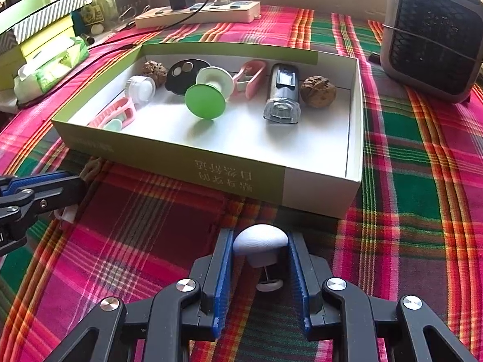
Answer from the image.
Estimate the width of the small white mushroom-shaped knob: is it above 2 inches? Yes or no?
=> No
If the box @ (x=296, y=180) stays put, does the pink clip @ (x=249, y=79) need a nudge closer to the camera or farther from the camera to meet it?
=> Closer
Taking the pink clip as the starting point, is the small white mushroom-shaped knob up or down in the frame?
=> Down
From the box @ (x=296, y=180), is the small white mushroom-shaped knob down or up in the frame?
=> Down
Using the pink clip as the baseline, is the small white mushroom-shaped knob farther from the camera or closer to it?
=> Closer
